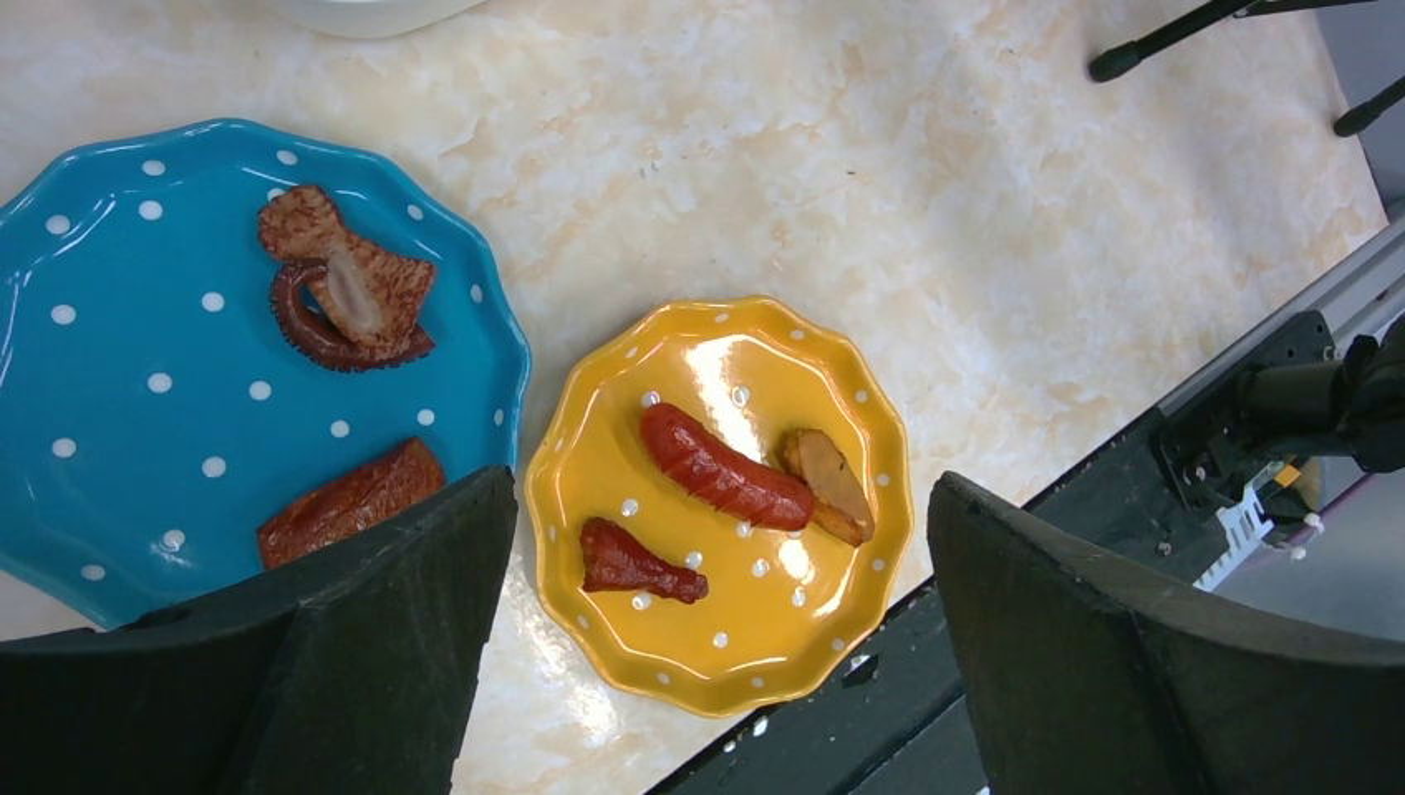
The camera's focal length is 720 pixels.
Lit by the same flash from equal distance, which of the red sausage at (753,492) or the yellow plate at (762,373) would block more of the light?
The yellow plate
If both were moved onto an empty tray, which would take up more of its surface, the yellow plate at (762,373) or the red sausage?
The yellow plate
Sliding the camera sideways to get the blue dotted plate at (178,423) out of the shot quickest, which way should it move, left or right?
Right
